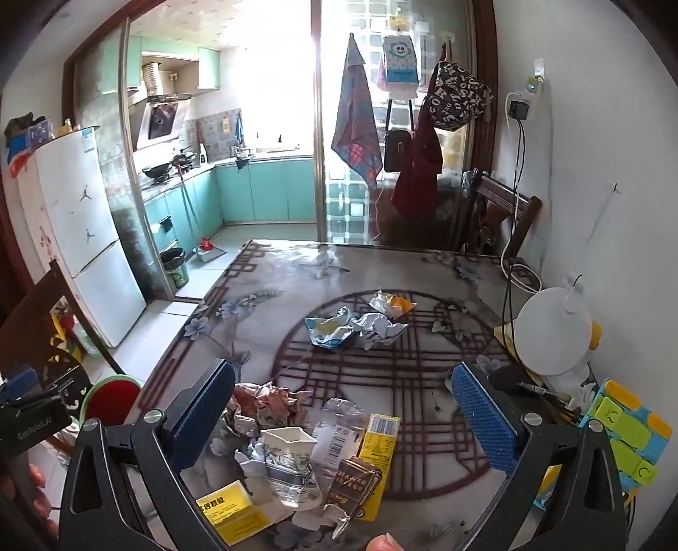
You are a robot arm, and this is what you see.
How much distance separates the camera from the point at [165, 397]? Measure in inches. The depth is 13.7 inches.
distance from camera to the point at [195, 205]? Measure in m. The point at [195, 205] sits about 2.218 metres away.
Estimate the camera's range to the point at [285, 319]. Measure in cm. The depth is 51.1 centimetres.
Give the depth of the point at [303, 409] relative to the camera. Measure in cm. Looks like 34.5 centimetres.
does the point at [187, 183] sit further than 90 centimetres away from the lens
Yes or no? Yes.
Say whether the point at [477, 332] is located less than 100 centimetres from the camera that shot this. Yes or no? Yes.
